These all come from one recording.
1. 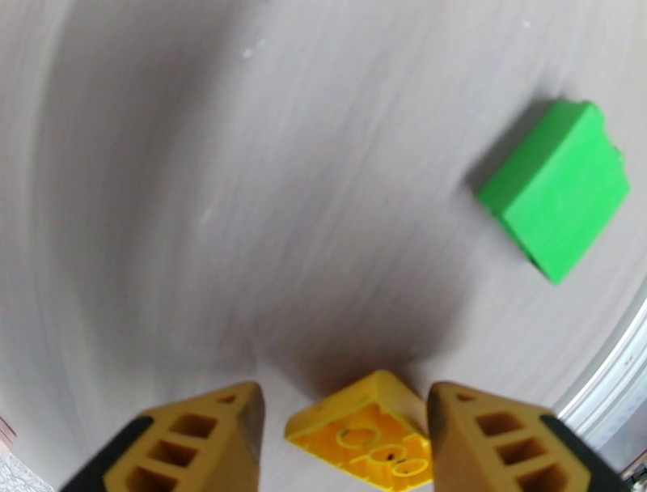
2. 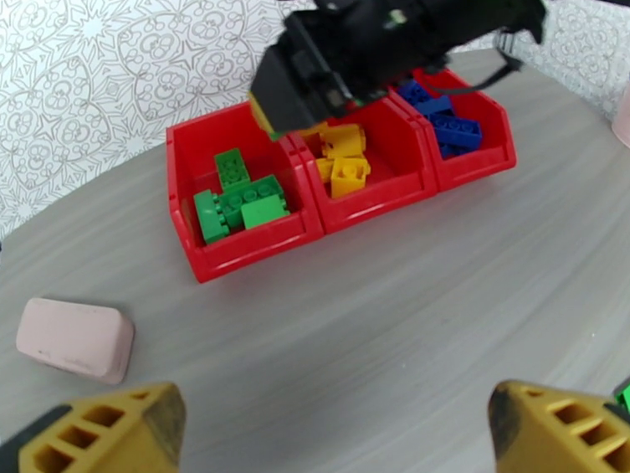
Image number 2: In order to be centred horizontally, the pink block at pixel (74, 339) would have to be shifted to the right.
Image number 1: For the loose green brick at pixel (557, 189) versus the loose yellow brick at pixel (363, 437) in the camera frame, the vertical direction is up.
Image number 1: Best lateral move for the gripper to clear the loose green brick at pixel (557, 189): left.
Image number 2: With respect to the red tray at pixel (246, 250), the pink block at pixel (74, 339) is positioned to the left in the frame.
